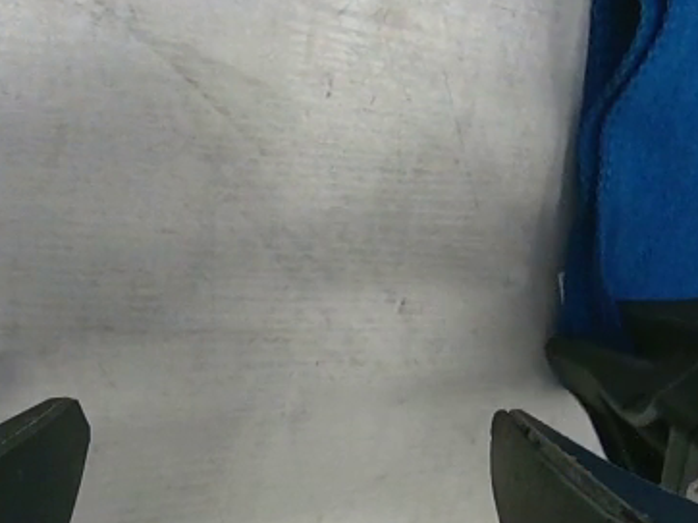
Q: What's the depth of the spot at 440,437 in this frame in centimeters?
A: Maybe 27.0 cm.
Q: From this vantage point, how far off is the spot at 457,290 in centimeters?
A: About 25.6 cm from the camera.
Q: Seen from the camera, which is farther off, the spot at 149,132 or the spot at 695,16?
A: The spot at 695,16 lies farther out.
